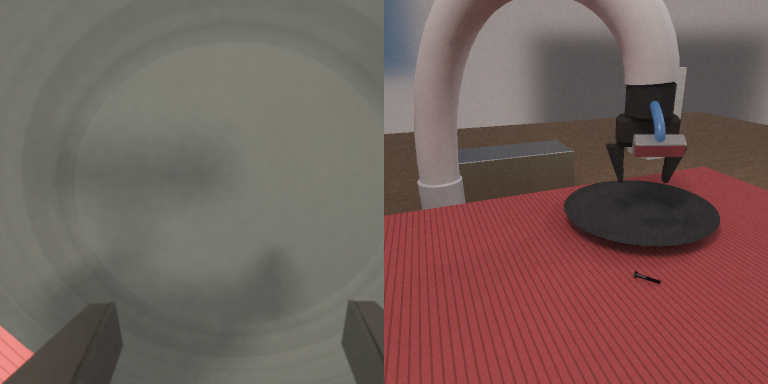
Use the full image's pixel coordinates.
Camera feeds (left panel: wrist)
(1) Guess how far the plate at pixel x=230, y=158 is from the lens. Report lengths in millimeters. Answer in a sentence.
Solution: The plate at pixel x=230, y=158 has a depth from the camera of 145 mm.
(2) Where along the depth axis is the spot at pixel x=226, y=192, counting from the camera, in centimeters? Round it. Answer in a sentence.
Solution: In this image, the depth of the spot at pixel x=226, y=192 is roughly 15 cm.
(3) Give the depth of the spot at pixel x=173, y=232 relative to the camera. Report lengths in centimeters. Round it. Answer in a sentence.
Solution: From the viewpoint of this photo, the spot at pixel x=173, y=232 is 17 cm away.
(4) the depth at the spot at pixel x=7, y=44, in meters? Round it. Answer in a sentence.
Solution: Relative to the camera, the spot at pixel x=7, y=44 sits at a depth of 0.12 m.
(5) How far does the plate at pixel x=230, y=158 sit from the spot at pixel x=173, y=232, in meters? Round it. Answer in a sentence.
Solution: The spot at pixel x=173, y=232 and the plate at pixel x=230, y=158 sit about 0.05 m from each other.
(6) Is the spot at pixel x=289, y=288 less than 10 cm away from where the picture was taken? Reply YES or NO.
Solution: NO
